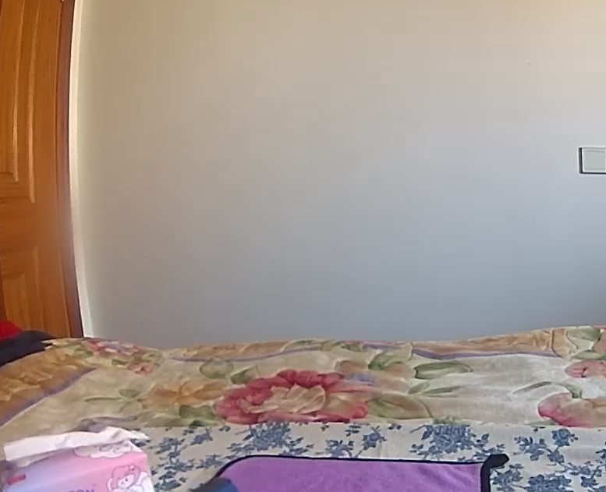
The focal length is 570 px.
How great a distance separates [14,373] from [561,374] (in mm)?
991

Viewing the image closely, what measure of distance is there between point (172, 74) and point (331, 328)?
1108 mm

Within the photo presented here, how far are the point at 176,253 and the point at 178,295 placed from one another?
0.508 ft

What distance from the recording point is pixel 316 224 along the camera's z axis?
1.95 metres

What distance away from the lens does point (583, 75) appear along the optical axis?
1.66 m

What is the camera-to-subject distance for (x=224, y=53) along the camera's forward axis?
2005 millimetres

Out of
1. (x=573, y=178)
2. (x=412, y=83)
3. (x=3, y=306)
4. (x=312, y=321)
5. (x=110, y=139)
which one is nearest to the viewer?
(x=3, y=306)

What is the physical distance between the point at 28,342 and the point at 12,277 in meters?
0.83

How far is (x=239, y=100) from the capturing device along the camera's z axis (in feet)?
6.55

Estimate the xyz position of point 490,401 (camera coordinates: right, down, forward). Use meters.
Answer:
(0.273, 0.227, 0.796)

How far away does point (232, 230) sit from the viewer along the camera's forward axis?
6.684 ft

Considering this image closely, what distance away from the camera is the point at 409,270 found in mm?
1861

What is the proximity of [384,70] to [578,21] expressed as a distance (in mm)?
659

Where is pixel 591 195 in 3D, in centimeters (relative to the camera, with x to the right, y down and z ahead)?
(89.8, -18.6, 166.9)

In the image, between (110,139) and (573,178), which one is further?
(110,139)

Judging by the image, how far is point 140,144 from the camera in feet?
6.98

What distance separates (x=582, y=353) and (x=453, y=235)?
900 millimetres

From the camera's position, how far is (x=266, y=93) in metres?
1.97

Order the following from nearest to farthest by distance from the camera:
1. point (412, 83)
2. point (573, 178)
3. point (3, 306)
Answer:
1. point (3, 306)
2. point (573, 178)
3. point (412, 83)

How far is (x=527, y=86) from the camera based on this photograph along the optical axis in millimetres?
1713

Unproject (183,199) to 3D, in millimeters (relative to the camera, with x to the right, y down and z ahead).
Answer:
(-439, -175, 2087)

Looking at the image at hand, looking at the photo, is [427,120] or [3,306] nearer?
[3,306]

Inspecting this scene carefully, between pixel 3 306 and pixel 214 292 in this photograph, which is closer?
pixel 3 306
